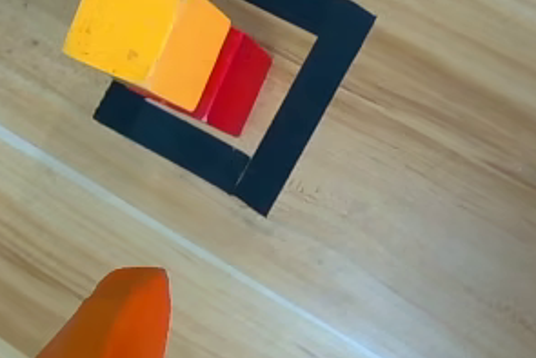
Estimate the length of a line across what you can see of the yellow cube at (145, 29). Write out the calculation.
Physical span: about 5.3 cm
Endpoints: (82, 1), (215, 60)
Span in the image = sqrt((215 - 82)^2 + (60 - 1)^2) = 145 px
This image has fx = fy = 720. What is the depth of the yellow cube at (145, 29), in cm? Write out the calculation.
Depth = focal length * physical span / span in the image = 720 * 5.3 / 145 = 26.3 cm
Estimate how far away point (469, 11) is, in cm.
30.8
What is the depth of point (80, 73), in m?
0.347
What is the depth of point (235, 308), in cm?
32.7
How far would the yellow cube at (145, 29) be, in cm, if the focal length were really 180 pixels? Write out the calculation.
Depth = focal length * physical span / span in the image = 180 * 5.3 / 145 = 6.6 cm
